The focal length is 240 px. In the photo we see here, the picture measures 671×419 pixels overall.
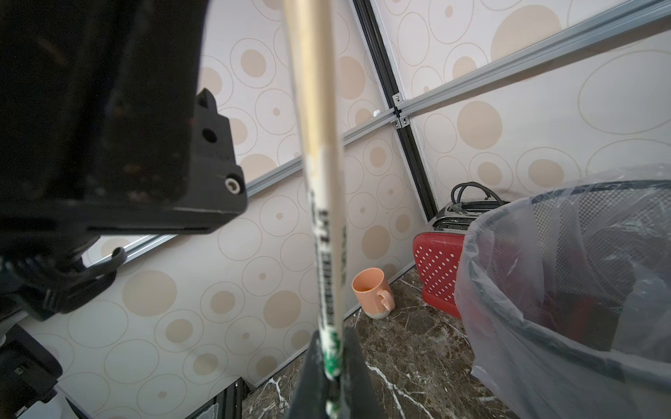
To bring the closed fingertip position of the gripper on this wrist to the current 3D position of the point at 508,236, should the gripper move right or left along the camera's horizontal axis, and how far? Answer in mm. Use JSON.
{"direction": "right", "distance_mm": 225}

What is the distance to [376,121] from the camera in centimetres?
67.2

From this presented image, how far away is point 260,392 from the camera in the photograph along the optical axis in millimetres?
577

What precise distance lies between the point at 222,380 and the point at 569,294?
76.8cm

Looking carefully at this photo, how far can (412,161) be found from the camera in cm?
73.5

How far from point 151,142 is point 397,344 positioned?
23.07 inches

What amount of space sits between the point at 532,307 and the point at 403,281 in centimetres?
37.4

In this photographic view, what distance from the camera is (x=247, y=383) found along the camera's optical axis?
64.2cm

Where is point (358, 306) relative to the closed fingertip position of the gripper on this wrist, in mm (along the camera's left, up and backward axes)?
(-76, -236, -641)

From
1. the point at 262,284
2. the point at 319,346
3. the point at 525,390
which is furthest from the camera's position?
the point at 262,284

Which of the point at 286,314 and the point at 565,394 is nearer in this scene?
the point at 565,394

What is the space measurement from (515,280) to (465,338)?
0.735ft

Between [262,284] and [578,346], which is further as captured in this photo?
[262,284]

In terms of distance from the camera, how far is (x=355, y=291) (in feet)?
1.943

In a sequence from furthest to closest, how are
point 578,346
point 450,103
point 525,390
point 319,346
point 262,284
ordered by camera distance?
point 262,284 > point 450,103 > point 525,390 > point 578,346 > point 319,346

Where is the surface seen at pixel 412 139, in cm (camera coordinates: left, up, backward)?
(-23.9, 19.4, -71.5)

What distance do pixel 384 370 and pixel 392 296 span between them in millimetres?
145

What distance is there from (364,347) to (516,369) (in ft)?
1.262

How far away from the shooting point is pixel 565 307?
1.073ft

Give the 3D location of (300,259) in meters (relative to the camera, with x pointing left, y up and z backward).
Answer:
(0.096, -0.136, -0.666)

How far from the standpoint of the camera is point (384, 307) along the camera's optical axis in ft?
1.920

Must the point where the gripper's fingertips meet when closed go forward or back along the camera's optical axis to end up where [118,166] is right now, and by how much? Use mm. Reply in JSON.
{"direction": "back", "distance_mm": 44}

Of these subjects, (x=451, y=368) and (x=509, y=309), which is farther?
(x=451, y=368)

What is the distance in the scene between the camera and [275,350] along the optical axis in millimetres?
674

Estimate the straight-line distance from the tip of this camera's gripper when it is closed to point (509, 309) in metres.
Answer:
0.171

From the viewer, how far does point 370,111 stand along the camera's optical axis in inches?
27.00

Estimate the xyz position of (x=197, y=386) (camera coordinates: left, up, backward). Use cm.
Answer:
(35.6, -43.4, -61.0)
